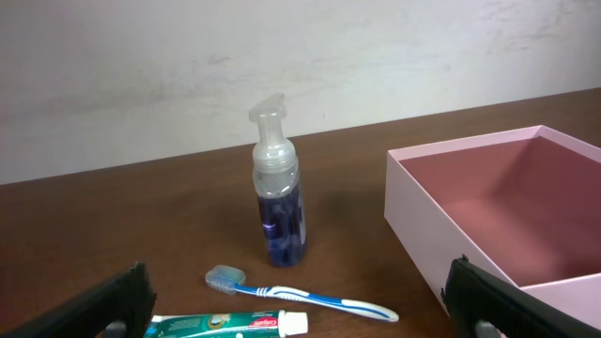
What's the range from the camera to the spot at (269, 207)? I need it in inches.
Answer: 11.3
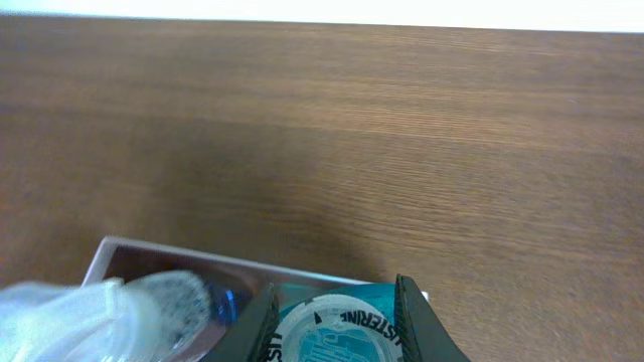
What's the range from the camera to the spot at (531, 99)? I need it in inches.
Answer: 12.3
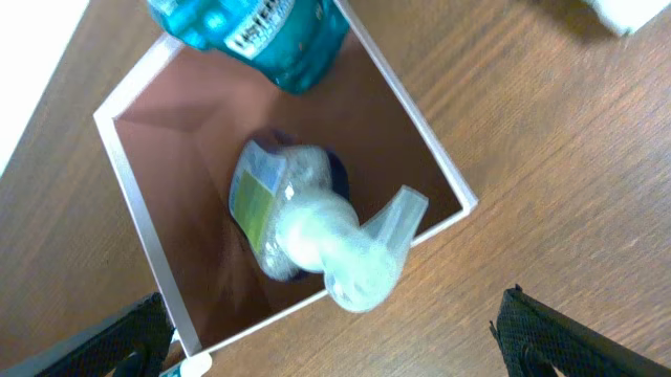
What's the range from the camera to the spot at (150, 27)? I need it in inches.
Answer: 14.4
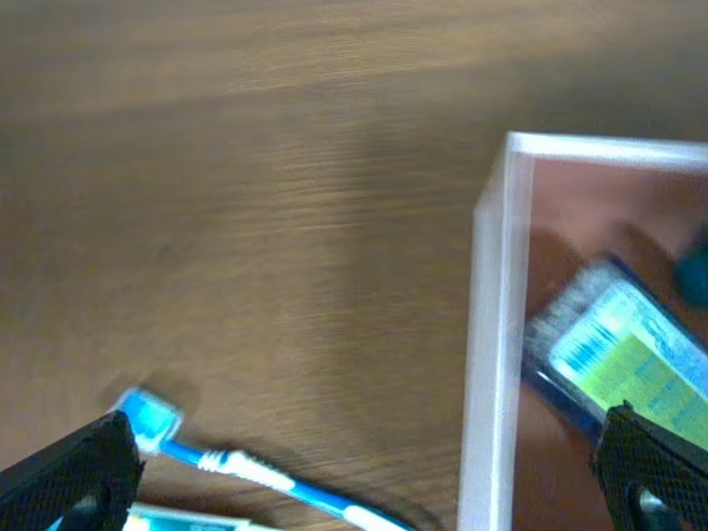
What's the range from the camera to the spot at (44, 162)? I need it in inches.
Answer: 12.9
